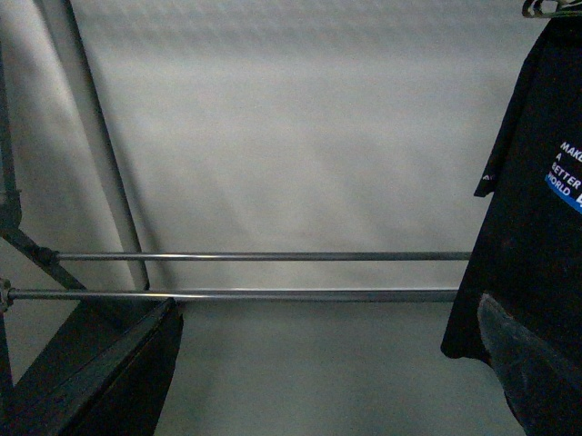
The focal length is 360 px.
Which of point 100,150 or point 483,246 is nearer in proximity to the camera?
point 483,246

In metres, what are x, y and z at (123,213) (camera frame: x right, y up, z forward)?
(-0.661, 0.034, 1.418)

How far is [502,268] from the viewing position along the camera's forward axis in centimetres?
74.4

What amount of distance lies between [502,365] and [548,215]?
26.58 inches

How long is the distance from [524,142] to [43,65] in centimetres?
126.3

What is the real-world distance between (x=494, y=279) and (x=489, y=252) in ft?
0.198

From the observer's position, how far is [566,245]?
596mm

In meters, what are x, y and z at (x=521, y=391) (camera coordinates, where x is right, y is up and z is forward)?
(0.054, -0.039, 0.083)

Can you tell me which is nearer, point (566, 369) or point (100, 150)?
point (566, 369)

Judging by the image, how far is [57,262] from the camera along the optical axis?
1.121 meters

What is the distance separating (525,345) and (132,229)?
5.148 ft

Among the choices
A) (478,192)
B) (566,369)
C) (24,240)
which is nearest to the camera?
(566,369)

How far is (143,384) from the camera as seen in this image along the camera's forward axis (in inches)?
3.09

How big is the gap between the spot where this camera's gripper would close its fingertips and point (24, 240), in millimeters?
1197

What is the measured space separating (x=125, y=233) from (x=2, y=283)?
555 mm

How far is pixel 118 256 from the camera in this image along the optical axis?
3.485 ft

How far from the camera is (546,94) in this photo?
60.3 cm

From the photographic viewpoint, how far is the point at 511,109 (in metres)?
0.651

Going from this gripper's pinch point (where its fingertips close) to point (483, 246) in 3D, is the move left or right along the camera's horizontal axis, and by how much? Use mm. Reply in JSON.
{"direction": "right", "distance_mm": 398}

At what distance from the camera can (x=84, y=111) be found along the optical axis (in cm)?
115.5

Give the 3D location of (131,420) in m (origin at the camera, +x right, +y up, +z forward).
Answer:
(-0.034, -0.042, 0.076)

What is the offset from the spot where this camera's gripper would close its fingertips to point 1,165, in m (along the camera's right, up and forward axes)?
(-0.730, 0.164, 0.793)

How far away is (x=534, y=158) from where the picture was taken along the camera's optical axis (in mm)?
641

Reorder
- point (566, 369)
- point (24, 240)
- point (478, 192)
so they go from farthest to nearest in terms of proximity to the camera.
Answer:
point (24, 240) > point (478, 192) > point (566, 369)

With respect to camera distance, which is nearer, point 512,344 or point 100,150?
point 512,344

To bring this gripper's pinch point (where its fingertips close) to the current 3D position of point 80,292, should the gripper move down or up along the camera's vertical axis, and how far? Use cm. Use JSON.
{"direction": "down", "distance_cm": 15.5}
